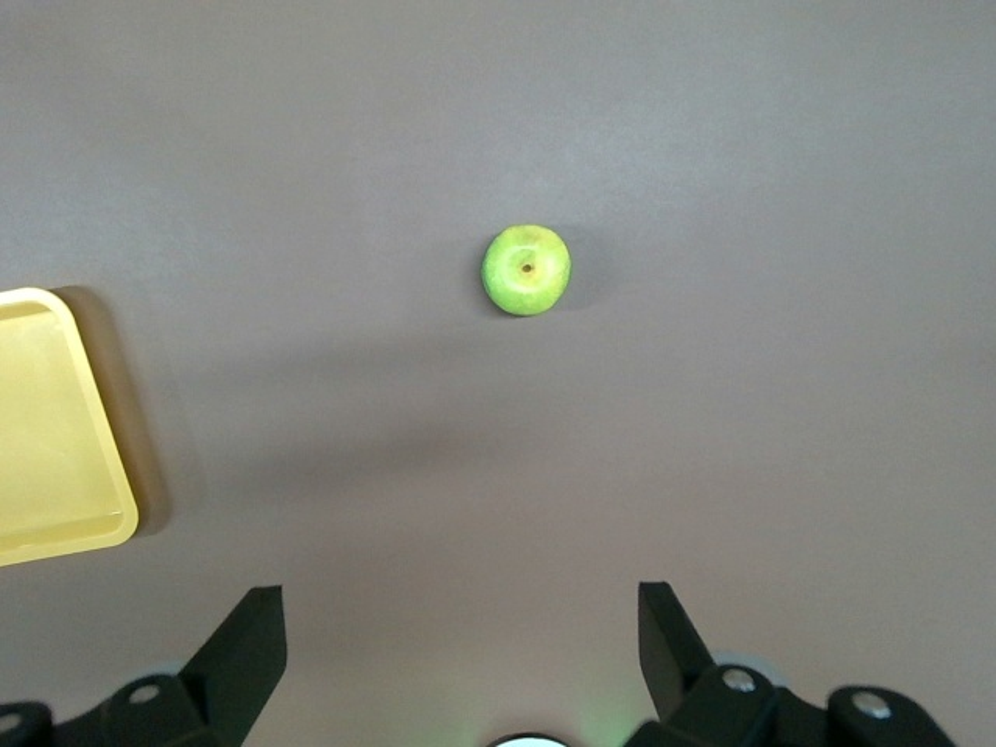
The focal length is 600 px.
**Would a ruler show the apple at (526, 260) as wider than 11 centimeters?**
nope

